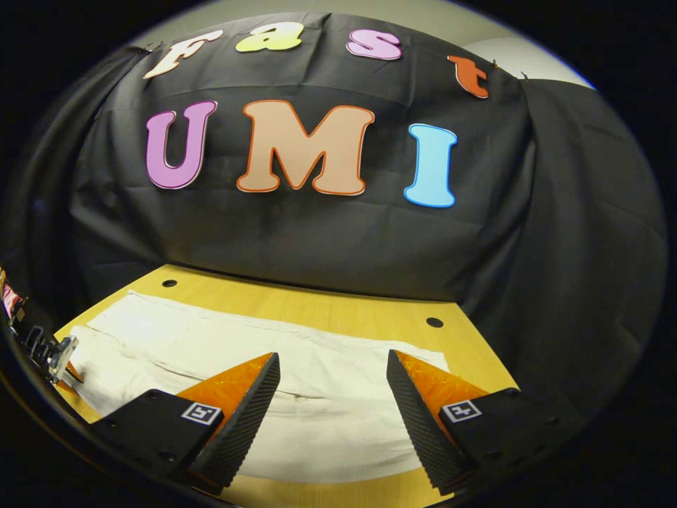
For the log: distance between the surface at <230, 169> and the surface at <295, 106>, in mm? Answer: 295
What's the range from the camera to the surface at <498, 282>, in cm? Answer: 68.9
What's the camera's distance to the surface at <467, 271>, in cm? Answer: 69.7
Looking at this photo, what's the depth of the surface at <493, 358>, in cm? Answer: 42.8
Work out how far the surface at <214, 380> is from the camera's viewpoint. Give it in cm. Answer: 9.3
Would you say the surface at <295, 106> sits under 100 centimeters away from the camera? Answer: yes
